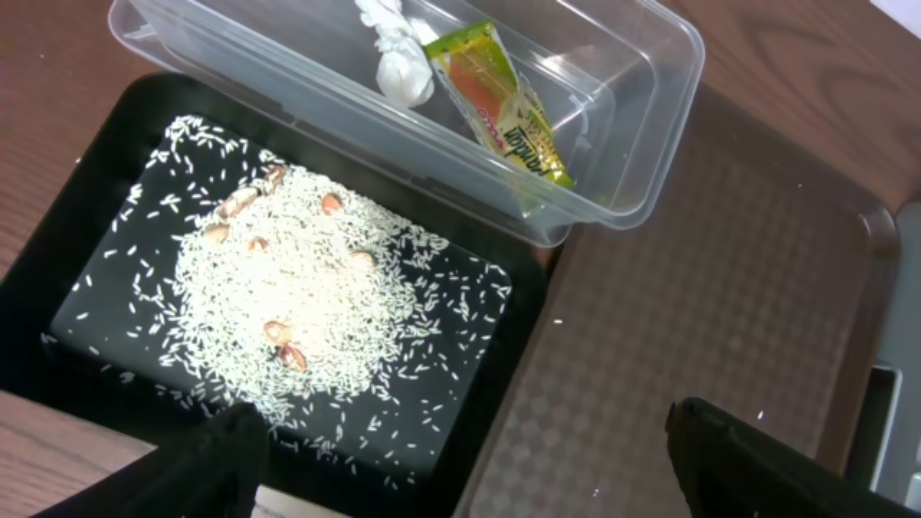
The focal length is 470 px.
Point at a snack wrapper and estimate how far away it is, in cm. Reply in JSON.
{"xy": [504, 107], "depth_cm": 32.7}
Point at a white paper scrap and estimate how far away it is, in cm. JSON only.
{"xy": [396, 59], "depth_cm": 29.7}
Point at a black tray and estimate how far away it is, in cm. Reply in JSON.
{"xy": [87, 274], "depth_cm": 27.1}
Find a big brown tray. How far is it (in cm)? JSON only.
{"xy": [691, 289], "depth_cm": 37.5}
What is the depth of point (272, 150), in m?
0.302
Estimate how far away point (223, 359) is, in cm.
28.6
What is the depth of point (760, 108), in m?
0.410
